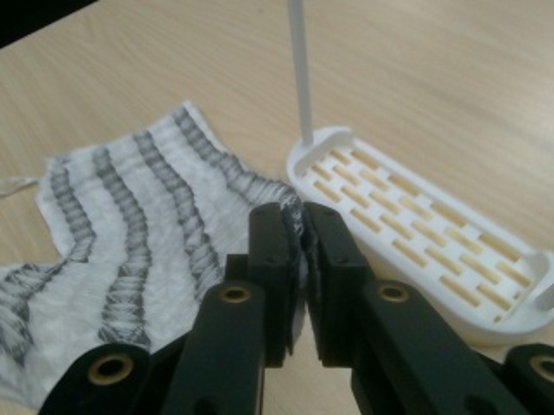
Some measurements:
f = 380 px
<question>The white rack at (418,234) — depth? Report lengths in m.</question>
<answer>0.225</answer>
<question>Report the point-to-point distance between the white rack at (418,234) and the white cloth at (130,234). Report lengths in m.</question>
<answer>0.182</answer>
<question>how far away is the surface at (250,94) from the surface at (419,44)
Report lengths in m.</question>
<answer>0.159</answer>
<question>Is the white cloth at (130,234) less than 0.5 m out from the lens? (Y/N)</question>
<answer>Y</answer>
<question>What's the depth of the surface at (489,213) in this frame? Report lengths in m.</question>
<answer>0.242</answer>
